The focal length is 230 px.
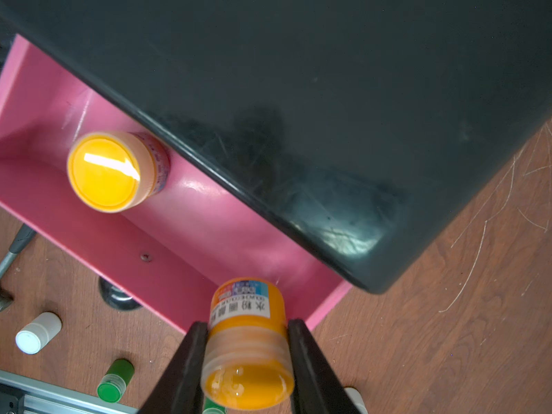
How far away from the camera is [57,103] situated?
11.0 centimetres

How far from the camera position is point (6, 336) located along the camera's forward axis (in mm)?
288

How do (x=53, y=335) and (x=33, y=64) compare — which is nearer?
(x=33, y=64)

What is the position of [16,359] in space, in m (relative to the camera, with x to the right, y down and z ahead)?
(-0.376, 0.207, 0.298)

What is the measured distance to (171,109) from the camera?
0.079m

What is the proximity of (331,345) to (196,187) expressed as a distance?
29.1cm

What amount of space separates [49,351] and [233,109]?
1.442 ft

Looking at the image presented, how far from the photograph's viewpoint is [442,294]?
0.313m

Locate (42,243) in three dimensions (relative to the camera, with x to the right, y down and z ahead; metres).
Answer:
(-0.295, 0.043, 0.262)

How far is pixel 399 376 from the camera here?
342 millimetres

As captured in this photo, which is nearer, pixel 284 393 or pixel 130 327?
pixel 284 393

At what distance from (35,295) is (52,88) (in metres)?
0.322

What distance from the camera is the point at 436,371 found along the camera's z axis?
1.122 feet

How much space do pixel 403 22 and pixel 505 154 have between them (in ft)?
0.188

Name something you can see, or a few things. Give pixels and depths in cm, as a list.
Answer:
- glossy pink drawer (197, 223): 13.8 cm
- round orange jar (246, 343): 7.2 cm

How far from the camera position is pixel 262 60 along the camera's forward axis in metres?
0.078

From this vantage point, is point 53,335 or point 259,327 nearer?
point 259,327

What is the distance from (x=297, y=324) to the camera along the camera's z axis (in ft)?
0.301
